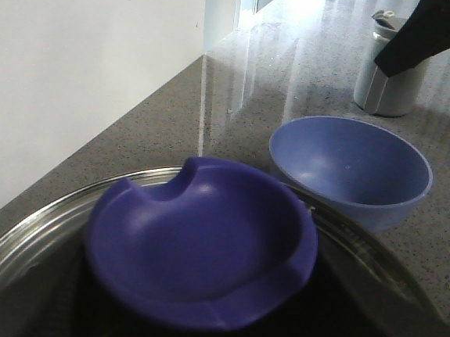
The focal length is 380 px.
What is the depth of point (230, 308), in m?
0.089
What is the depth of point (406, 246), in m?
0.365
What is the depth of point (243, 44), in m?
0.806
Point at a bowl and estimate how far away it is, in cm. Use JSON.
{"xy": [351, 163], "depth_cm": 42.6}
